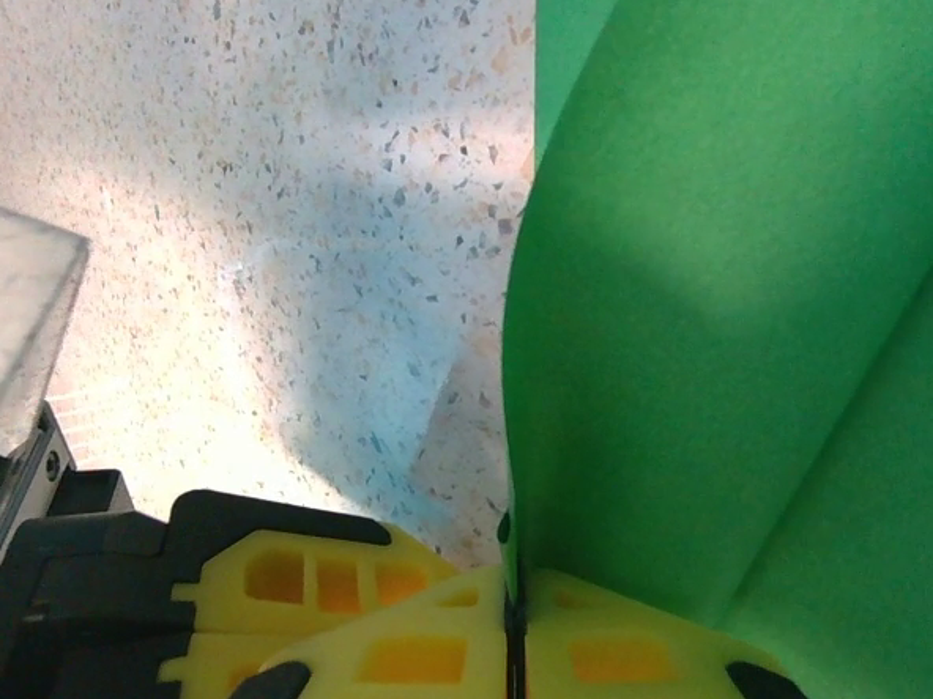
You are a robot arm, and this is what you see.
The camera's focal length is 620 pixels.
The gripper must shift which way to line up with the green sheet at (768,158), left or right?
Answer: Right
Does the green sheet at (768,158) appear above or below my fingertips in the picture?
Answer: Above
